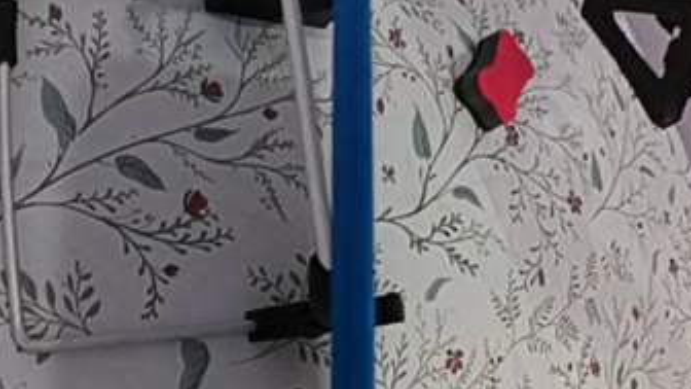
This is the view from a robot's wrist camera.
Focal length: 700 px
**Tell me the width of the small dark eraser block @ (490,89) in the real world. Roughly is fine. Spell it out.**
forty-four millimetres

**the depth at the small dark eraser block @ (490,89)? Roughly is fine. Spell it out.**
four hundred eleven millimetres

